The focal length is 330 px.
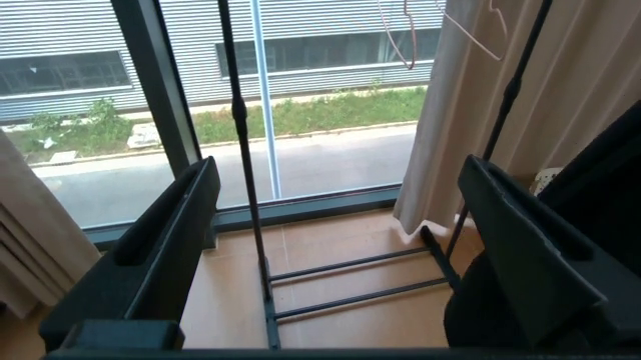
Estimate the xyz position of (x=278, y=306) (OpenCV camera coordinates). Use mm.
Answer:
(-148, 487, 1253)

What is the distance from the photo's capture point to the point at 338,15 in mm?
1070

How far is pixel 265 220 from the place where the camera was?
1.549 meters

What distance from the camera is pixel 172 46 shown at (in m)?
1.053

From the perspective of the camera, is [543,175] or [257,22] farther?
[543,175]

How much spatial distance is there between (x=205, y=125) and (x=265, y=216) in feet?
1.685

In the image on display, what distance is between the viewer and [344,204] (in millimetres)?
1606

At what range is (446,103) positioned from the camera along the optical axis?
1.078 metres

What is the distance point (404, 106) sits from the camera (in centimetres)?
136.4

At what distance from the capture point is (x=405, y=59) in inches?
47.56

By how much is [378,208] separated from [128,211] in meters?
1.155

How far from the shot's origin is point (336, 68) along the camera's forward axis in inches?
47.39

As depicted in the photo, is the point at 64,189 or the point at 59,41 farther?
the point at 64,189

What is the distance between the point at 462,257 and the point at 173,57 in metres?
1.409

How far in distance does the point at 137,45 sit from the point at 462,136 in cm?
107.9

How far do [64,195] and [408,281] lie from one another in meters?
1.430

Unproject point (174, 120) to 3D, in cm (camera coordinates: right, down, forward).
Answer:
(-45.4, -19.0, 103.8)

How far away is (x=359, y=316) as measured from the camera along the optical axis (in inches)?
48.37

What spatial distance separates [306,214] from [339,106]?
55.4cm

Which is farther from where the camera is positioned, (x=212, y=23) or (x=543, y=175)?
(x=543, y=175)

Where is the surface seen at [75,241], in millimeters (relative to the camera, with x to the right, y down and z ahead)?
(-856, 219, 1145)
